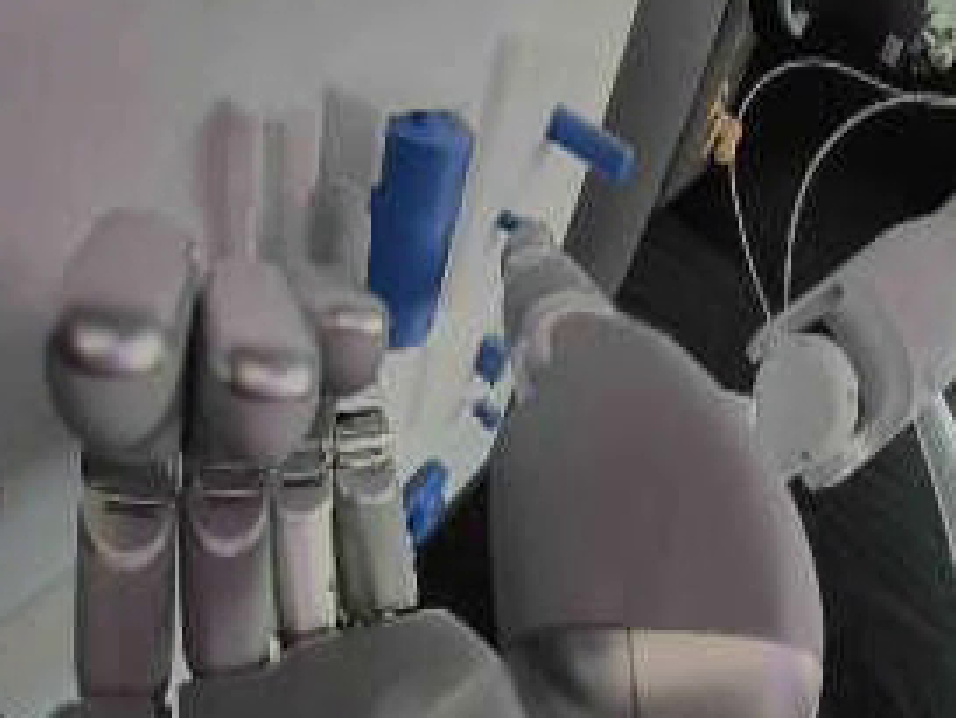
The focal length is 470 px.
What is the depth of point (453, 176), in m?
0.125
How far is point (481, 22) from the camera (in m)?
0.148
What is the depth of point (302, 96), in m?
0.112
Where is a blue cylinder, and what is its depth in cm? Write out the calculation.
Location: (411, 208)
Edges: (374, 218), (449, 235)
Span in pixels = √((449 − 374)² + (235 − 218)²) = 77 px
Real span ≈ 2.2 cm
Distance = focal length × real span / span in pixels = 470 × 2.2 / 77 = 13.4 cm
